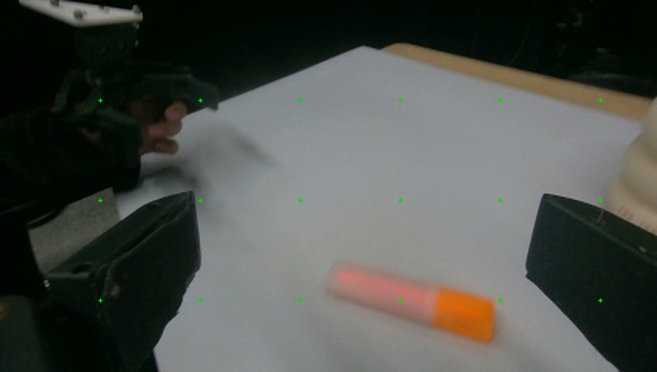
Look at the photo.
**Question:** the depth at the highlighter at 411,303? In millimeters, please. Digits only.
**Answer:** 224

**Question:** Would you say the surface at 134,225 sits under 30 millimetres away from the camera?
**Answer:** No

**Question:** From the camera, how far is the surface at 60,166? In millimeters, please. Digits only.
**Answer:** 361

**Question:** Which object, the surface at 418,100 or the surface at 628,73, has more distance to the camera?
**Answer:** surface at 628,73

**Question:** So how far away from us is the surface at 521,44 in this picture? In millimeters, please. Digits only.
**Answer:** 1420

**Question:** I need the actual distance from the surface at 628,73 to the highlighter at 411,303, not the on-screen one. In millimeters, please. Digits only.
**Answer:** 2055

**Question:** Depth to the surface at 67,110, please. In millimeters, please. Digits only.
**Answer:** 297

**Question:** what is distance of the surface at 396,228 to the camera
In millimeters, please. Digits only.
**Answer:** 297

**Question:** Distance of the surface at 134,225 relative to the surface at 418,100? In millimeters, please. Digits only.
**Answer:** 455

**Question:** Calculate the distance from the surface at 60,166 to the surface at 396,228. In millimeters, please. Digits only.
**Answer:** 358

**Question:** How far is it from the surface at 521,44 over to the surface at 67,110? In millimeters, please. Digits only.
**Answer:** 1629

